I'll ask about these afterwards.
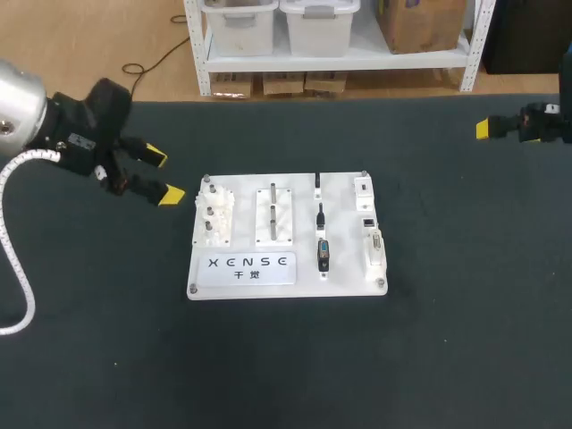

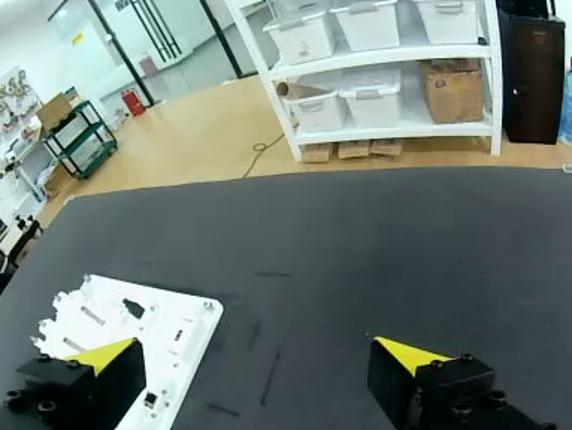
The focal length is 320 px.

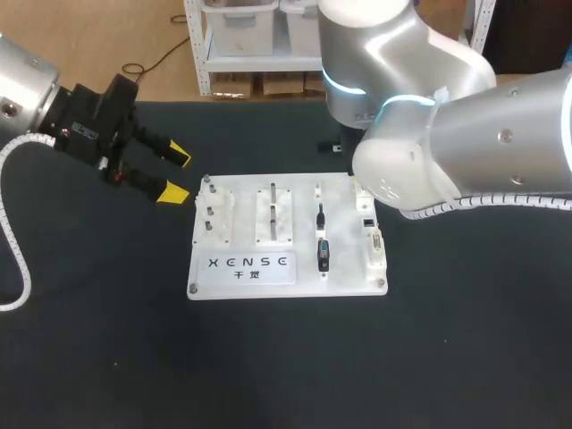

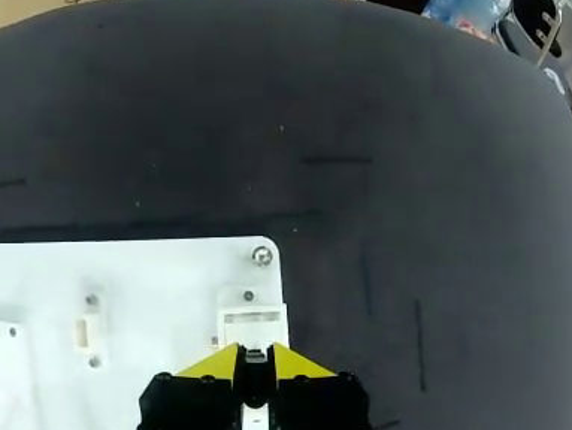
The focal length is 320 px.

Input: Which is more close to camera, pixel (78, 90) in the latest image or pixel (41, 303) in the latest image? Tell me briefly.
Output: That's pixel (41, 303) in the latest image.
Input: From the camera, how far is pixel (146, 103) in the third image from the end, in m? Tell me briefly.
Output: Approximately 3.50 m.
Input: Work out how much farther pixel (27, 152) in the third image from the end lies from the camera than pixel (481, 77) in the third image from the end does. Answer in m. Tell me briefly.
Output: 1.56 m farther.
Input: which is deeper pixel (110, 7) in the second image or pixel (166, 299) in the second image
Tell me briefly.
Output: The more distant is pixel (110, 7) in the second image.
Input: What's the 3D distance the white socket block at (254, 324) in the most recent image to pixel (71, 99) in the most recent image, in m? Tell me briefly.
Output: roughly 0.18 m
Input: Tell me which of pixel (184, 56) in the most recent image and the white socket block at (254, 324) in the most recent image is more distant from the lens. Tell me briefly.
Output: The more distant is pixel (184, 56) in the most recent image.
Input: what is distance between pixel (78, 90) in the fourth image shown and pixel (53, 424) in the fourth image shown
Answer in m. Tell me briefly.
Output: ~0.20 m
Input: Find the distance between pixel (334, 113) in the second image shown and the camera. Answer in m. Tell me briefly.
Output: Somewhere near 1.49 m.
